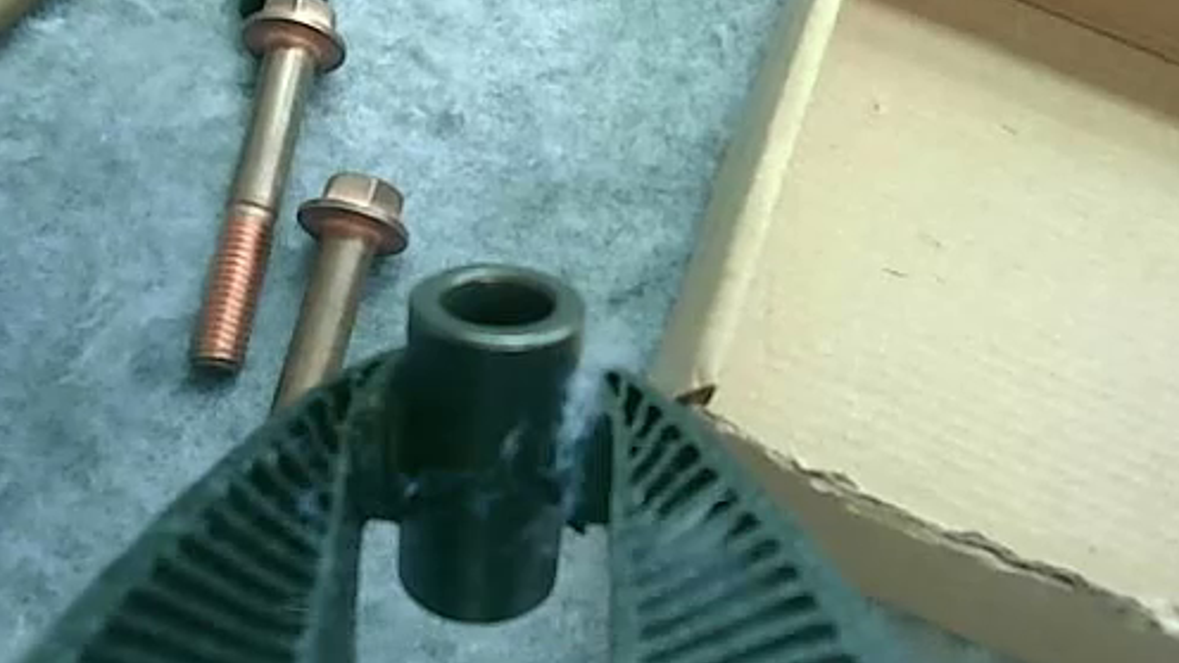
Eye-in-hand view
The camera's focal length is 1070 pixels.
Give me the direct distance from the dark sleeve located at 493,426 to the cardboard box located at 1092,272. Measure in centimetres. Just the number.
16.8
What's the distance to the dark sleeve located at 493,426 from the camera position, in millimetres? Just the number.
106
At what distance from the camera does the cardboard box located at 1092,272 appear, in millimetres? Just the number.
224
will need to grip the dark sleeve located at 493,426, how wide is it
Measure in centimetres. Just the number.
1.9
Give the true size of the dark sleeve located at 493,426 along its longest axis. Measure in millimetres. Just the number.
38
